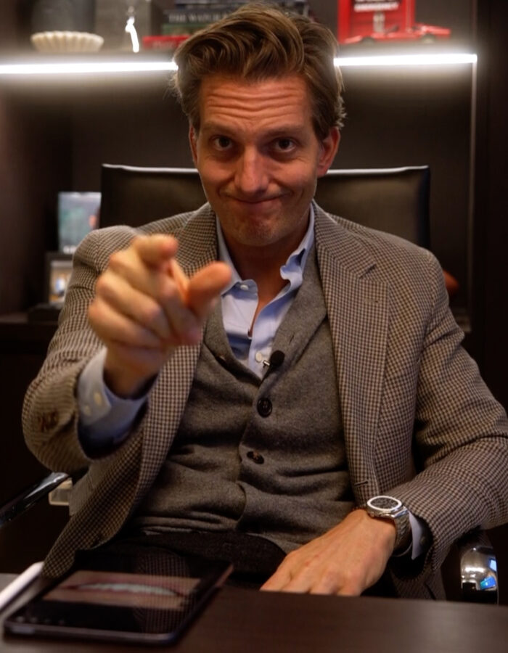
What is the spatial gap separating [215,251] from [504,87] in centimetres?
106

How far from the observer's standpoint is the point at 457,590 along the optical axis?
2.02 meters

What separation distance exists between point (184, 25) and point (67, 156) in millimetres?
669

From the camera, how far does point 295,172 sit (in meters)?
1.53

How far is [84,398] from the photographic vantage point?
3.64 ft

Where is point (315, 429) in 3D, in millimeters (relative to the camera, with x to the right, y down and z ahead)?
(97, 163, 1518)

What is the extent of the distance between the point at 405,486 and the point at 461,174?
1587 millimetres

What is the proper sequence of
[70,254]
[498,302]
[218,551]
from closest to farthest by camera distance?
[218,551] < [498,302] < [70,254]

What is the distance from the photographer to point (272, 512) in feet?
4.74

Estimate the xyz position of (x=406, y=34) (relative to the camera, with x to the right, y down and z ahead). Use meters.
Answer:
(0.40, -0.76, 2.48)

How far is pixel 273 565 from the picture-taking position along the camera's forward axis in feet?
4.54

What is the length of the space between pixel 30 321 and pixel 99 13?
0.92 metres

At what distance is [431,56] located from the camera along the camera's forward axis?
2.45m

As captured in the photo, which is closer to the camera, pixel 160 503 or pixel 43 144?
pixel 160 503

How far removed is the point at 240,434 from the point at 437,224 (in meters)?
1.55

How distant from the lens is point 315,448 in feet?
5.01

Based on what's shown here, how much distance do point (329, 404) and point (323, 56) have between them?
578 mm

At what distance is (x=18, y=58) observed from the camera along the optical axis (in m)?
2.64

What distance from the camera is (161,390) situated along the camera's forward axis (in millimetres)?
1454

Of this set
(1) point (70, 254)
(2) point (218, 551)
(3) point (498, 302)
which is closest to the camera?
(2) point (218, 551)

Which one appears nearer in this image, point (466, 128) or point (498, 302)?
point (498, 302)

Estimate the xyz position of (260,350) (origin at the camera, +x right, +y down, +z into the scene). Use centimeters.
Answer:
(1, 4, 156)

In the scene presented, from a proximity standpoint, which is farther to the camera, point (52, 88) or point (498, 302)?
point (52, 88)
